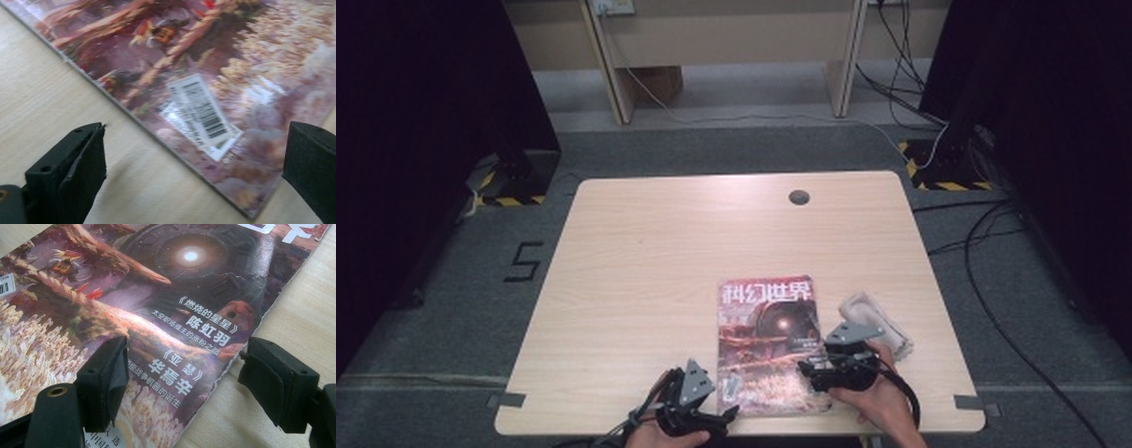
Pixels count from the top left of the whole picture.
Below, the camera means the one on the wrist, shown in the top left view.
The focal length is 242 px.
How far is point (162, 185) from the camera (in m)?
0.107
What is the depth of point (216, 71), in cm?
12.9
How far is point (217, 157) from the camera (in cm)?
10.7
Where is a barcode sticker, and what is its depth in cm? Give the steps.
Pixel: (202, 117)
Endpoints: (182, 120), (215, 102)
Apparent span = sqrt((215 - 182)**2 + (120 - 102)**2) = 38 px
Real span ~ 1.9 cm
Depth = focal length * real span / apparent span = 242 * 1.9 / 38 = 12.1 cm
